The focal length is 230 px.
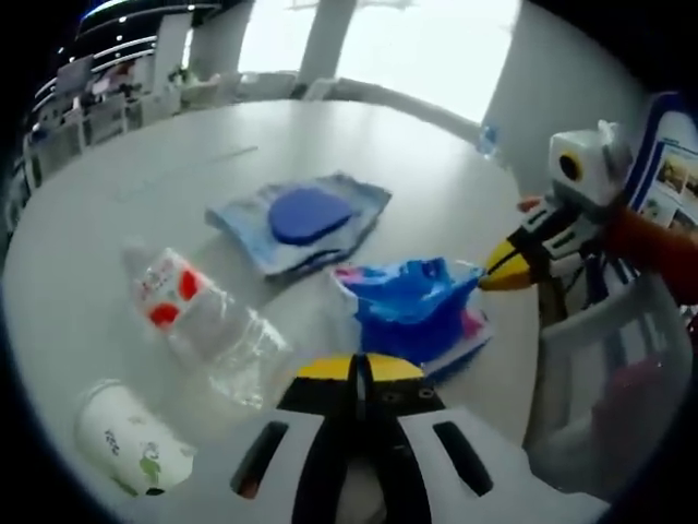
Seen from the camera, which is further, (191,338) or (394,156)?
(394,156)

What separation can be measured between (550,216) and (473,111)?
2.205 metres

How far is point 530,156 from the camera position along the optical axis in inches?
60.61

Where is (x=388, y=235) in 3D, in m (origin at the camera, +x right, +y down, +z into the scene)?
(0.038, -0.027, 0.285)

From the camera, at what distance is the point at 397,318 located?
136 mm

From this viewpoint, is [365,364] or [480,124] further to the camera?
[480,124]

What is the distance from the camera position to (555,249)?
0.472 feet

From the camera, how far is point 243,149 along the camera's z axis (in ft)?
1.266

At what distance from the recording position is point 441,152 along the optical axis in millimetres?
767

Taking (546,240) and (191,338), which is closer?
(191,338)

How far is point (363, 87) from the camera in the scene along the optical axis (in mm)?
2076

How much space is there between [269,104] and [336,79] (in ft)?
6.375

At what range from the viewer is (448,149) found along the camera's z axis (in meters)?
0.886

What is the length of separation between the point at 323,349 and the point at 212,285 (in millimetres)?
91

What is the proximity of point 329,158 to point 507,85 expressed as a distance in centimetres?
215.1

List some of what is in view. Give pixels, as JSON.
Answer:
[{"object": "clear plastic bottle", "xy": [205, 316]}, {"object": "paper cup", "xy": [132, 449]}]

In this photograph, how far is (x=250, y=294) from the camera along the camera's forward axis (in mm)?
177

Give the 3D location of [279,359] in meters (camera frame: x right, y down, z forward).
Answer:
(-0.056, 0.073, 0.146)
